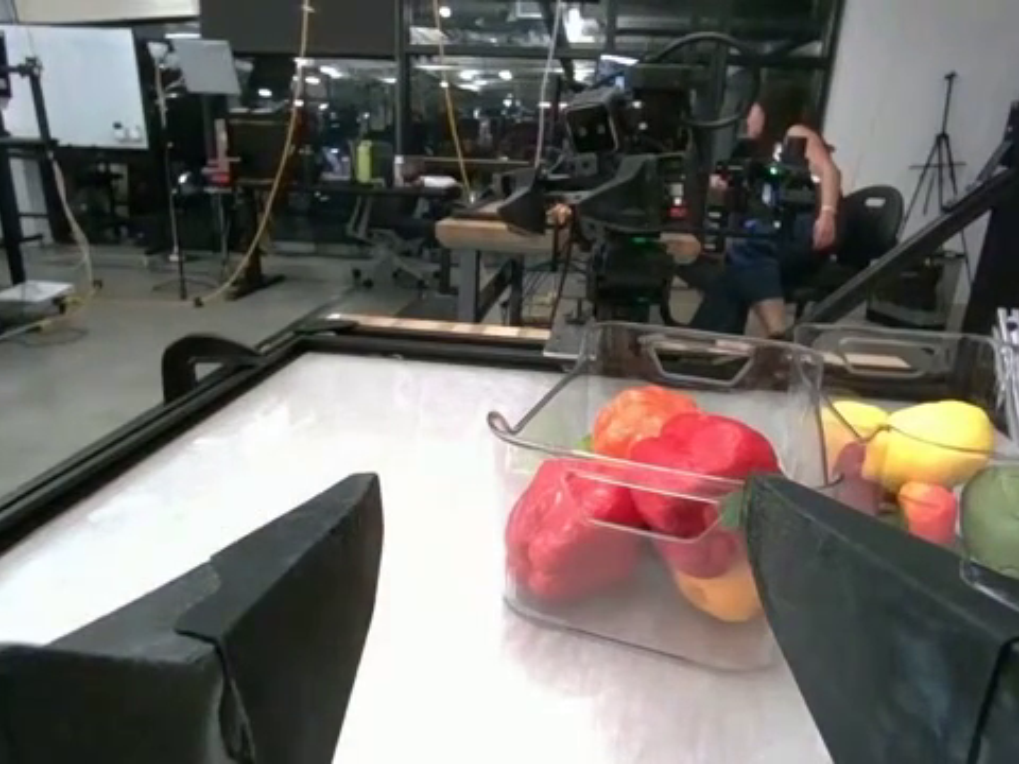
To grasp the red pepper at 570,554, the gripper must open about 6.6 centimeters.
Relative to the camera, the red pepper at 570,554 sits at a depth of 33.6 centimeters.
